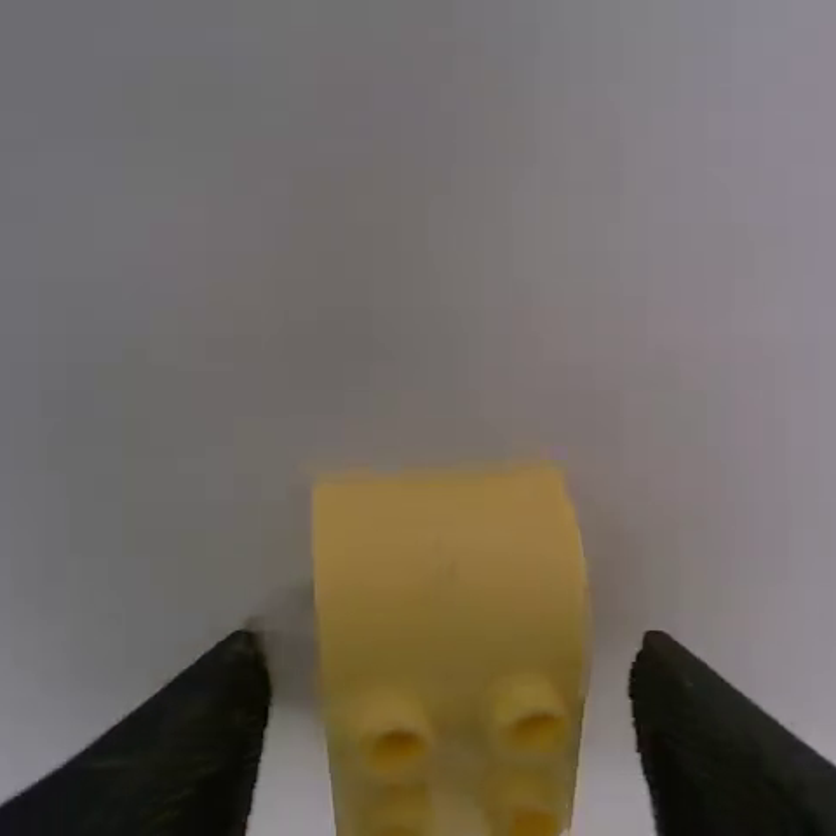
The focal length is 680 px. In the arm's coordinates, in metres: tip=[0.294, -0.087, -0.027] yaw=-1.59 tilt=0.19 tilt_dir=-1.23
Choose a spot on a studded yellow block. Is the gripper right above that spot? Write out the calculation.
Studded yellow block: at (450, 601)
Where the gripper would land: (446, 671)
Error right in the image ≈ -0.002 m
Error up in the image ≈ 0.022 m
Image right, in the arm's axes = (cos(yaw), sin(yaw)) = (cos(-1.59), sin(-1.59)) = (-0.019, -1.000)
Image up, in the arm's axes = (-sin(yaw), cos(yaw)) = (1.000, -0.019)
Move = error right · image right + error up · image up = -0.002 · (-0.019, -1.000) + 0.022 · (1.000, -0.019) = (0.022, 0.002) m
Target = tip + move = (0.294, -0.087) + (0.022, 0.002) = (0.316, -0.085) m
Length of the move = √(0.022² + 0.002²) = 0.022 m
Lined up (within 0.02 m)? 0.022 ≥ 0.02, so no
